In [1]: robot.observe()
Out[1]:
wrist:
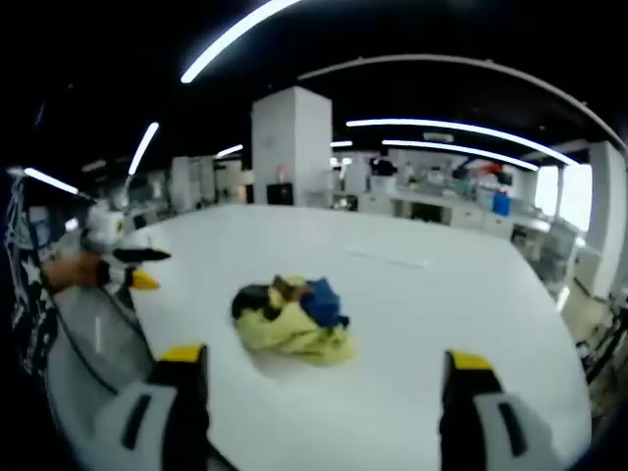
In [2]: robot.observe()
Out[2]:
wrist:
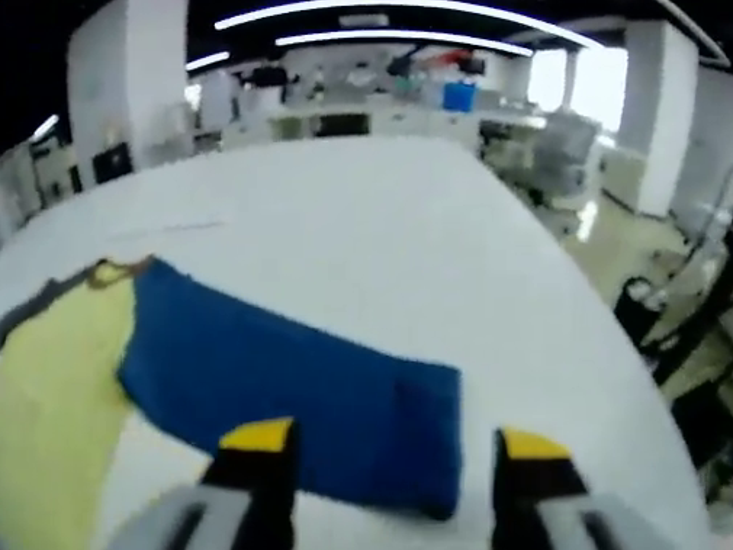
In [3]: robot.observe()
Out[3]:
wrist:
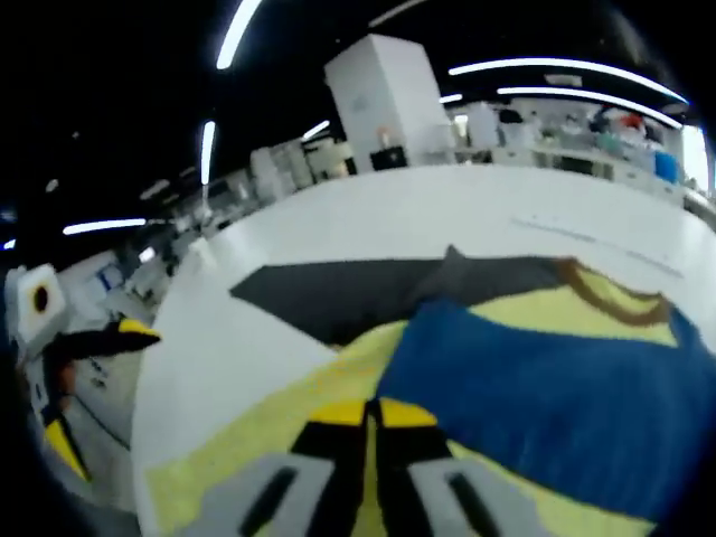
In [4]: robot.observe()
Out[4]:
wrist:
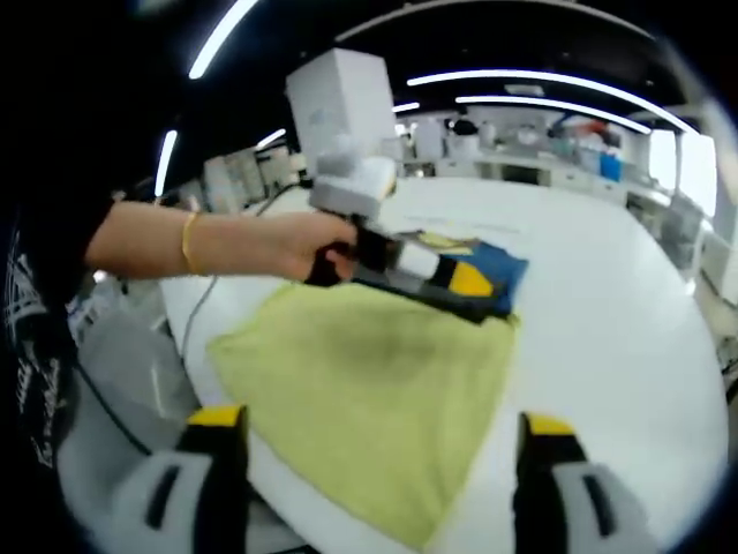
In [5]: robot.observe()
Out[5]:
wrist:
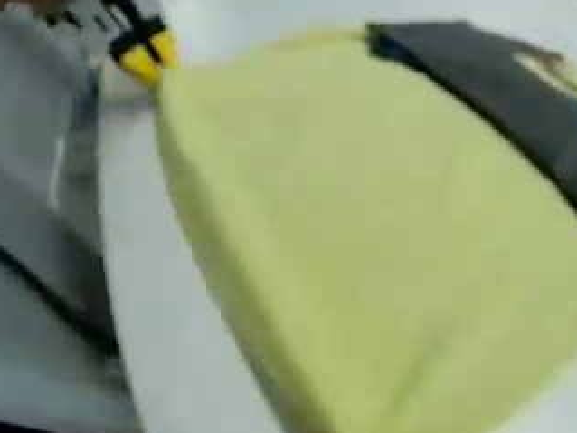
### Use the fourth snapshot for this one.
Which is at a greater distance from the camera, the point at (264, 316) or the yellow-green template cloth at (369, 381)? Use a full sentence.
Between the point at (264, 316) and the yellow-green template cloth at (369, 381), the one lying at greater depth is the point at (264, 316).

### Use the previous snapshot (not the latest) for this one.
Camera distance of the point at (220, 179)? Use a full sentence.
The camera sees the point at (220, 179) at a depth of 14.2 ft.

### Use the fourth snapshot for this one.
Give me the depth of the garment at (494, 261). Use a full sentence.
The estimated depth of the garment at (494, 261) from the camera is 1.1 ft.

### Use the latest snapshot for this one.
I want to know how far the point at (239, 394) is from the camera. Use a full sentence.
The distance between the lens and the point at (239, 394) is 0.4 ft.

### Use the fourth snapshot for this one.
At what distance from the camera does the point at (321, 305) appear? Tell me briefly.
The point at (321, 305) sits 1.1 ft from the camera.

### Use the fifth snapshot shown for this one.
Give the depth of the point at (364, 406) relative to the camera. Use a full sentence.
Measured from the camera, the point at (364, 406) is 0.4 ft away.

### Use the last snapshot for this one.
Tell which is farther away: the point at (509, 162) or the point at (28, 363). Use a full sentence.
Of the pair the point at (509, 162) and the point at (28, 363), the one farther out is the point at (509, 162).

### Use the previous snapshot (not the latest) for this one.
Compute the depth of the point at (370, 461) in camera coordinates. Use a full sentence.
From the lens, the point at (370, 461) is about 0.5 ft away.

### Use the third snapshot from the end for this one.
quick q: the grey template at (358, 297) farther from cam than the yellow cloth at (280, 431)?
Yes

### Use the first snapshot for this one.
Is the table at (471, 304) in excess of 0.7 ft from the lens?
Yes

